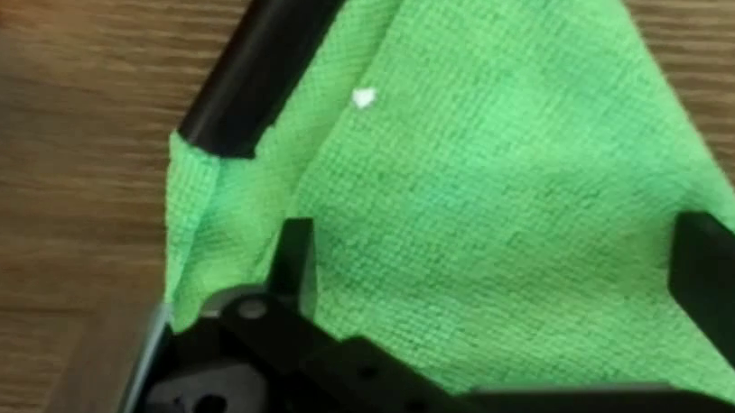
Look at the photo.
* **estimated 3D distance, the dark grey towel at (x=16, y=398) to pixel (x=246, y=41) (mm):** Dark grey towel not visible.
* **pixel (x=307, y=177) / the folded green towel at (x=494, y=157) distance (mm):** 47
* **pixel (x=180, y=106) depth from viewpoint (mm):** 177
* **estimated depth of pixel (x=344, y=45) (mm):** 158
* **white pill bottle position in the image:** Can't see any white pill bottle.
